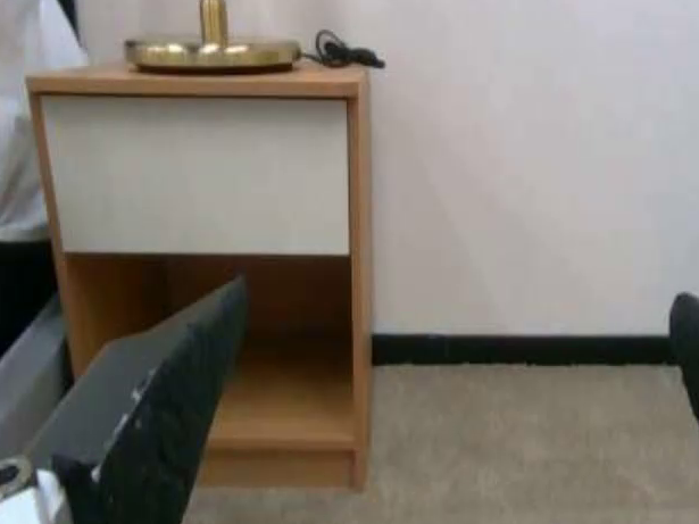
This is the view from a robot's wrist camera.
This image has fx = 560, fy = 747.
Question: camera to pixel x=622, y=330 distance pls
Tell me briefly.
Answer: The range from the camera to pixel x=622, y=330 is 104.7 cm.

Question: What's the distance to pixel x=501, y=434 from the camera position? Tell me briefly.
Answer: In camera coordinates, pixel x=501, y=434 has a depth of 89.8 cm.

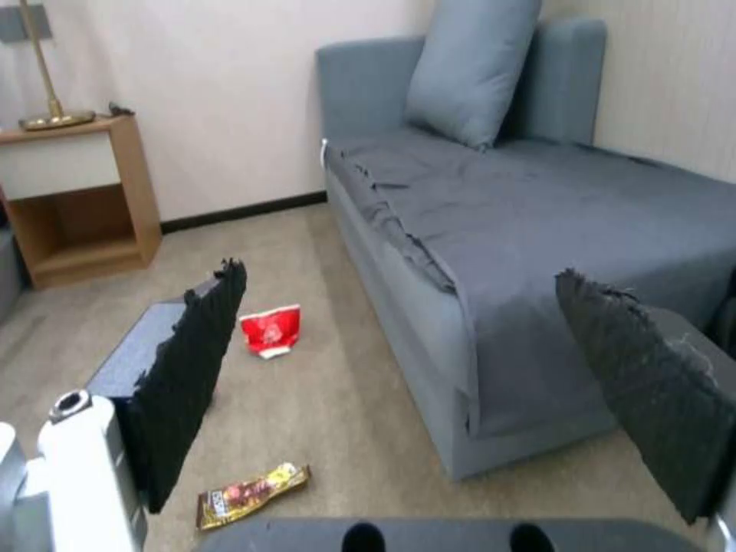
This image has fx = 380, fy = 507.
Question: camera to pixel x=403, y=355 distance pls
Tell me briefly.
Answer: The range from the camera to pixel x=403, y=355 is 88.4 cm.

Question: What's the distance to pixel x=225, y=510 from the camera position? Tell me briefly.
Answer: In camera coordinates, pixel x=225, y=510 has a depth of 67.8 cm.

